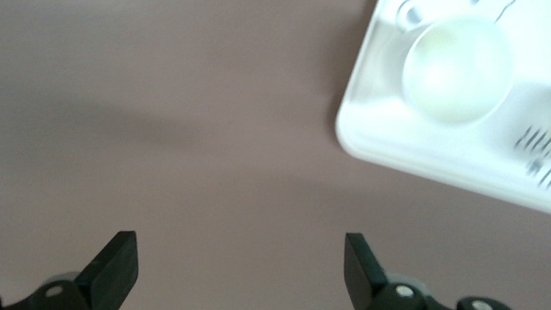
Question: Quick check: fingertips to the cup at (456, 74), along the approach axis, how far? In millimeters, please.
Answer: 158 mm

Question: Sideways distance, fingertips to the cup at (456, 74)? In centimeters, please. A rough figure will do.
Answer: 18 cm to the right

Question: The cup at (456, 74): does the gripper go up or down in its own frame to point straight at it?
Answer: up

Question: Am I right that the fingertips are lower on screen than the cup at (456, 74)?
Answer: yes

